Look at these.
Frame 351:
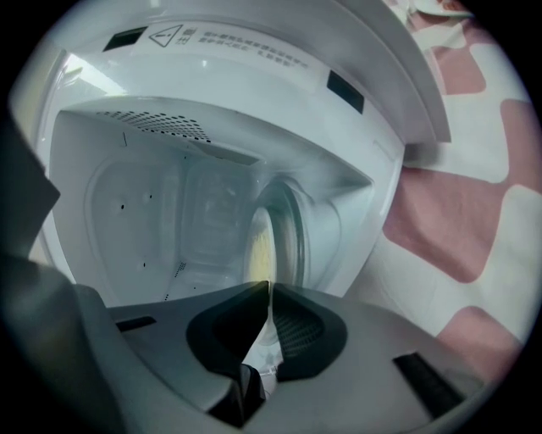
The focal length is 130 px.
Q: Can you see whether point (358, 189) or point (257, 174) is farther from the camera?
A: Point (257, 174)
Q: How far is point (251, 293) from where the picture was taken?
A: About 8.1 cm
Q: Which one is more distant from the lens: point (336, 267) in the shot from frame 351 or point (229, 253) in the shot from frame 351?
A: Point (229, 253) in the shot from frame 351
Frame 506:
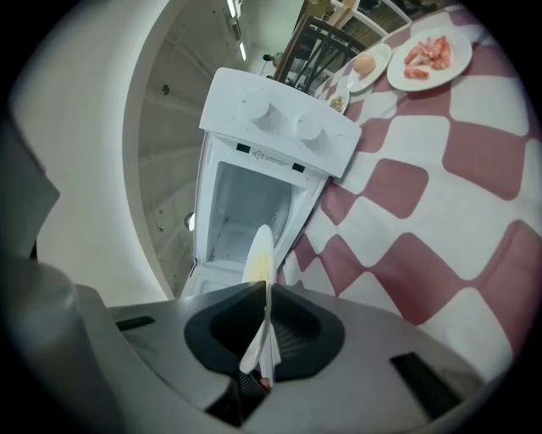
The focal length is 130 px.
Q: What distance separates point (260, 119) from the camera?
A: About 14.2 cm
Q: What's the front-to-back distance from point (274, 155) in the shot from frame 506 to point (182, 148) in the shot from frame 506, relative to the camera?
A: About 262.4 cm
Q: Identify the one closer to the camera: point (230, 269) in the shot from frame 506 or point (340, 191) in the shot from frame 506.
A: Point (340, 191) in the shot from frame 506
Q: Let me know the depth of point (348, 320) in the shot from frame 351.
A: About 4.5 cm
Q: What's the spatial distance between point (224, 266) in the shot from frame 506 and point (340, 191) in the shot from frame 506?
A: About 34.7 cm
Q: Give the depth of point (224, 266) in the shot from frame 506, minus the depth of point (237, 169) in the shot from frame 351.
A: 7.7 cm
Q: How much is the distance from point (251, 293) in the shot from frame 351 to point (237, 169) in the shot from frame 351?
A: About 25.3 cm
